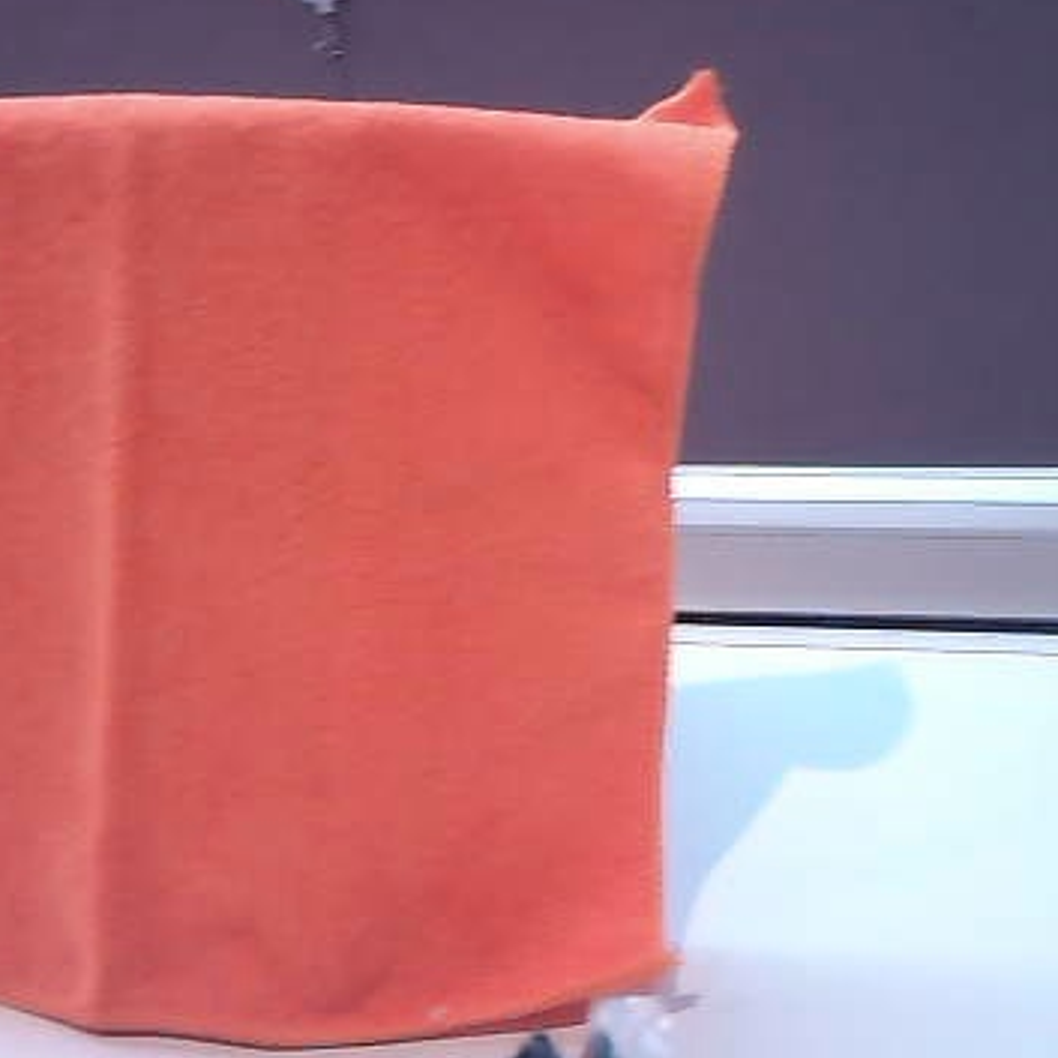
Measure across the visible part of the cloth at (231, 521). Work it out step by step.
Real size ≈ 23.8 cm
Edges: (230, 1038), (233, 100)
Size in the image = √((233 − 230)² + (1038 − 100)²) = 938 px
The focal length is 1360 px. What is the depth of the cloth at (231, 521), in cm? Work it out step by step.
Distance = focal length × real size ÷ size in the image = 1360 × 23.8 ÷ 938 = 34.5 cm
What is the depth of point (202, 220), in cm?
33.7
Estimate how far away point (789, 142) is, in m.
0.594
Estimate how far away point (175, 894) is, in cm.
35.4
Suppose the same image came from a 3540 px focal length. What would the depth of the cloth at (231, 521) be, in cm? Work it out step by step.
Distance = focal length × real size ÷ size in the image = 3540 × 23.8 ÷ 938 = 89.8 cm
